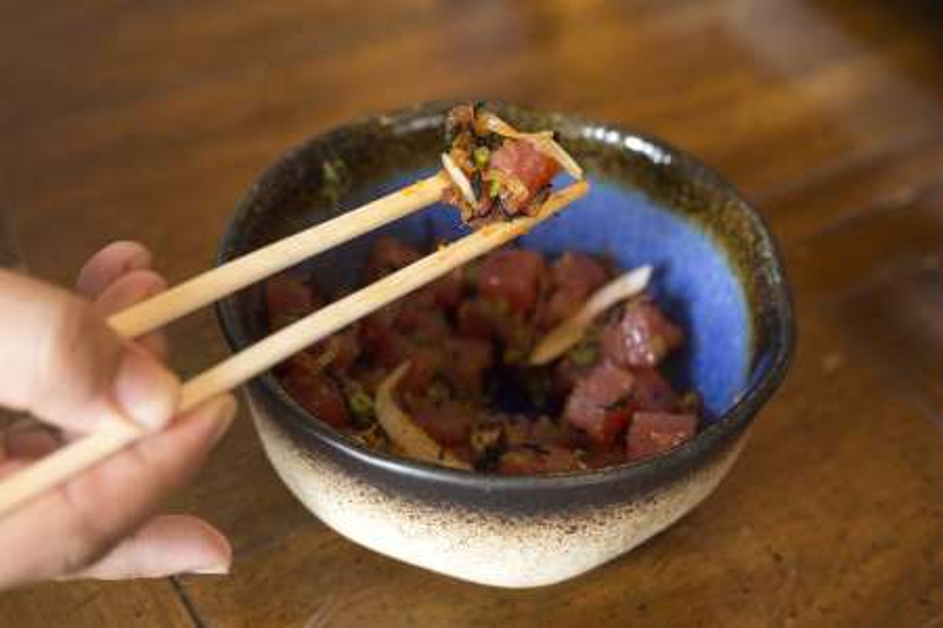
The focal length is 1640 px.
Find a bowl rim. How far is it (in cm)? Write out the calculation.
Position in the image: (564, 478)
Opposite edges: (221, 302), (795, 340)
Apparent size = √((795 - 221)² + (340 - 302)²) = 575 px
Actual size ≈ 12.5 cm
Distance from the camera = focal length · actual size / apparent size = 1640 · 12.5 / 575 = 35.7 cm
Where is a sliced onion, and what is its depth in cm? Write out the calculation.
Position in the image: (589, 315)
Opposite edges: (531, 363), (650, 266)
Apparent size = √((650 - 531)² + (363 - 266)²) = 154 px
Actual size ≈ 4.0 cm
Distance from the camera = focal length · actual size / apparent size = 1640 · 4.0 / 154 = 42.6 cm
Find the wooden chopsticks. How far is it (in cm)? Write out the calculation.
Position in the image: (277, 258)
Opposite edges: (118, 329), (445, 183)
Apparent size = √((445 - 118)² + (329 - 183)²) = 358 px
Actual size ≈ 7.4 cm
Distance from the camera = focal length · actual size / apparent size = 1640 · 7.4 / 358 = 33.9 cm
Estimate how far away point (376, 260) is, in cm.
42.1
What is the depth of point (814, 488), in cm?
41.1
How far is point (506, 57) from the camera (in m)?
0.56
